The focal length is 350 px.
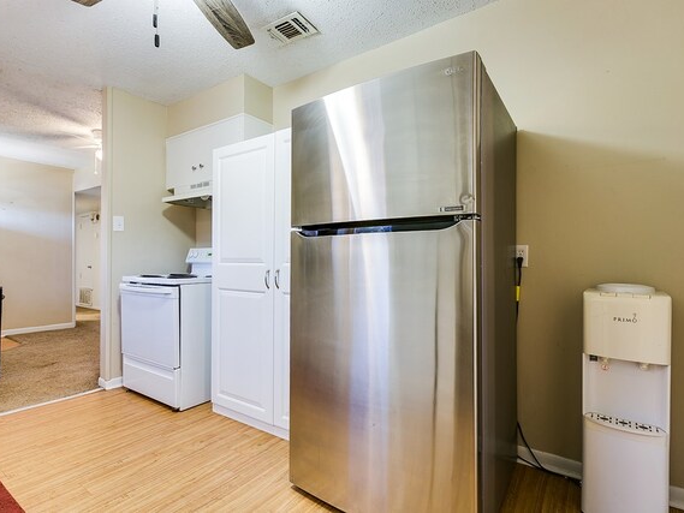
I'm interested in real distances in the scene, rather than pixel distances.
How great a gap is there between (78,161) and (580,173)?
6.27 meters

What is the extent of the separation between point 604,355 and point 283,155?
1802 millimetres

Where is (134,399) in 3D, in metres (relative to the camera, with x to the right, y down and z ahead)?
(-1.58, 1.09, 2.75)

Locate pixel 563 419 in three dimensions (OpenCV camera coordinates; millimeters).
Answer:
(1121, 827, 1752)

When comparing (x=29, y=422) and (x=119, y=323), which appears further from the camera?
(x=119, y=323)

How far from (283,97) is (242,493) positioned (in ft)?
9.07

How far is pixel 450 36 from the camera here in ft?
6.92

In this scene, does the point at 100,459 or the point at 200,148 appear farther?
the point at 200,148

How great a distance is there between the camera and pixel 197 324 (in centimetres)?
259

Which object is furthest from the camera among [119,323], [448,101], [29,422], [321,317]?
[119,323]

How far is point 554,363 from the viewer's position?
1778mm

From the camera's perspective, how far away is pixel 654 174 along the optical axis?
5.06 feet

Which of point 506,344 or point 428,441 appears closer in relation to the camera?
point 428,441

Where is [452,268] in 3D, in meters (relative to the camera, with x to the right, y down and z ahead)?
(0.37, 0.04, 1.17)

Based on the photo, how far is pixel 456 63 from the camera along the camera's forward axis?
3.84 ft

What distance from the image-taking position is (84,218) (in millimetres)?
7635

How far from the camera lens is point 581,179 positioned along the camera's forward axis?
1.71 meters

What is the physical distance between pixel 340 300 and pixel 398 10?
175 cm

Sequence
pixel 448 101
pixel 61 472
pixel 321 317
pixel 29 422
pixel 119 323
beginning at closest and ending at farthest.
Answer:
1. pixel 448 101
2. pixel 321 317
3. pixel 61 472
4. pixel 29 422
5. pixel 119 323

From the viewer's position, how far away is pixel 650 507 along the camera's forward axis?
4.14 feet

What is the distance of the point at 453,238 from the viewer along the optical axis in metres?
1.16

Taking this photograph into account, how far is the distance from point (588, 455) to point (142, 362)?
112 inches

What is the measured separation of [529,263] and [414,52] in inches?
59.5
